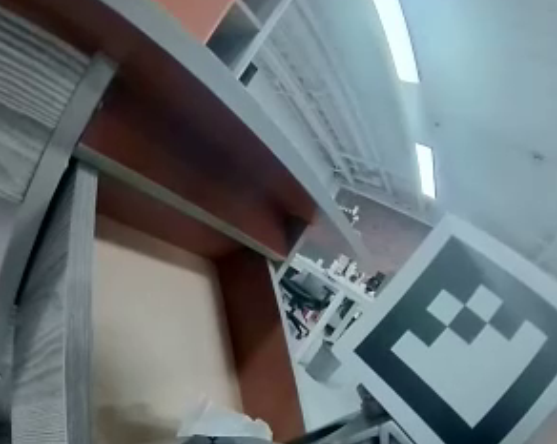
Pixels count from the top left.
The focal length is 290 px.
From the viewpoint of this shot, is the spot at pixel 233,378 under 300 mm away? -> Yes.
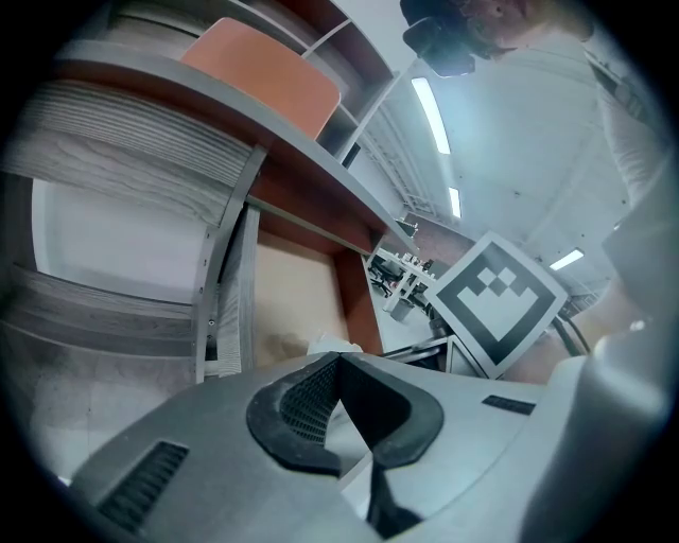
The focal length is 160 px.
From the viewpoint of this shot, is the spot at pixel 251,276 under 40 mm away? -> No.
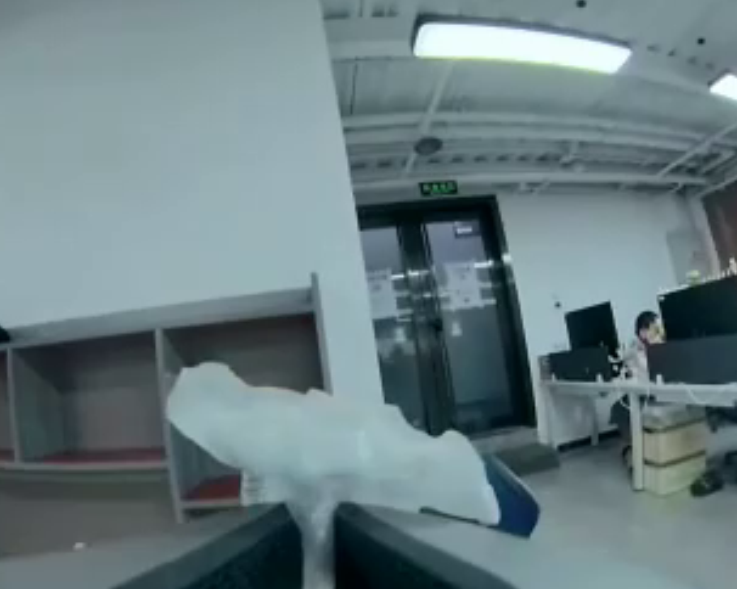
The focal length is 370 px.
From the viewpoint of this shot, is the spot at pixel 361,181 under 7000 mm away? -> Yes.
